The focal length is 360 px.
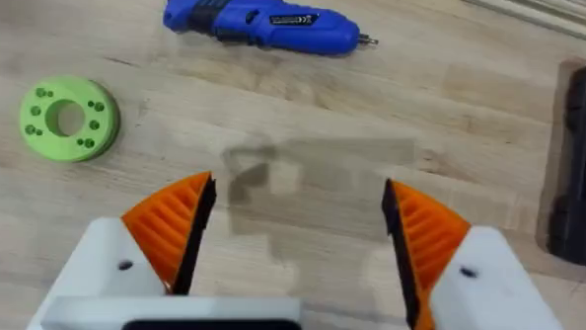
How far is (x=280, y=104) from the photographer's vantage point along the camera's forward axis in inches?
16.24

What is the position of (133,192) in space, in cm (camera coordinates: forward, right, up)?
(39.6, -17.3, -2.9)

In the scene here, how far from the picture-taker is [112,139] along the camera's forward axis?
39.0 centimetres

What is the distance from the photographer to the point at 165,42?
399mm

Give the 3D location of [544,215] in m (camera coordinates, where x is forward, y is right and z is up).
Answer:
(0.447, 0.313, -0.063)

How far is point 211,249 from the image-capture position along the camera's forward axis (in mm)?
405

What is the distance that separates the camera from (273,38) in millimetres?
379

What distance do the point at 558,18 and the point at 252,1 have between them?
0.38 m

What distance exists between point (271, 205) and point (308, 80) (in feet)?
0.49

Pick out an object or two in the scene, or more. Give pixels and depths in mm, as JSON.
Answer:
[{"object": "black block", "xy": [579, 173], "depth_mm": 412}, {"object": "screwdriver", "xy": [263, 22], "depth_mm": 371}]

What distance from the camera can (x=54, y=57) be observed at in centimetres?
38.7

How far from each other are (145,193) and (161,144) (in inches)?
2.19

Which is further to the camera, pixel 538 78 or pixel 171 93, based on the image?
pixel 538 78

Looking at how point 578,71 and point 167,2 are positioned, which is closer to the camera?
point 167,2

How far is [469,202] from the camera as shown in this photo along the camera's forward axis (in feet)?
1.43

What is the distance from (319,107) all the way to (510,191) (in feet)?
0.85

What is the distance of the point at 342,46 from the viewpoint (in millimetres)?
387
